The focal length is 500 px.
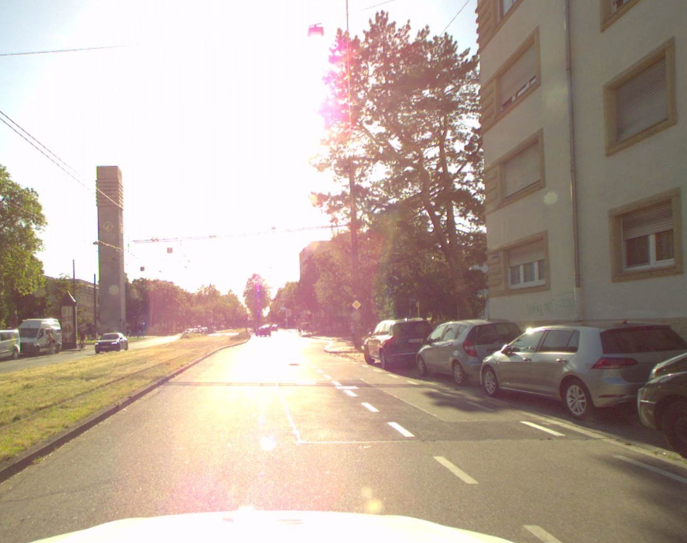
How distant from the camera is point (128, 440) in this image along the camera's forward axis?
606cm

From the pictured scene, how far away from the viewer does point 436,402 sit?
9866 mm

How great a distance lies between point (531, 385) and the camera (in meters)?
9.39

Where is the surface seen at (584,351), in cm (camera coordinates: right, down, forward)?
(352, 124, 821)

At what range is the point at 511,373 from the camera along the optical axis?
32.5ft

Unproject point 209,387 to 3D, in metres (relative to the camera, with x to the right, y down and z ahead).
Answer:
(-3.44, 2.88, 12.00)

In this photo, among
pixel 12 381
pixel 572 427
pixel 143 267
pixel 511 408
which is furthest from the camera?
pixel 143 267

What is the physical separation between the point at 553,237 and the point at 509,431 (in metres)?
10.5

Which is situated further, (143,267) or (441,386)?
(143,267)

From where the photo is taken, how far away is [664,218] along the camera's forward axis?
41.5 ft

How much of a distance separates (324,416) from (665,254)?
9.09 metres

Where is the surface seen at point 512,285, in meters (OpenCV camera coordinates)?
(5.76, 0.57, 19.20)

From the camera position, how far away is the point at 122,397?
9099mm

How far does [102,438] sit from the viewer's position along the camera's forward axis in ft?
20.5

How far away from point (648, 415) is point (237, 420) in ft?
17.8

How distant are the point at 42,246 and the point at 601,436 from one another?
223ft

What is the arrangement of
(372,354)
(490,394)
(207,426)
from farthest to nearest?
(372,354) → (490,394) → (207,426)

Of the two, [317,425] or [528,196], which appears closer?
[317,425]

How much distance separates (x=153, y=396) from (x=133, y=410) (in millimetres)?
1782

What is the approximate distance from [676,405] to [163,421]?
6.73 metres

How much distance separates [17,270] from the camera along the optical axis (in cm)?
4878

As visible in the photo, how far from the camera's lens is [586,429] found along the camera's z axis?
7.52 m

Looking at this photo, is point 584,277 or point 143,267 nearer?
point 584,277
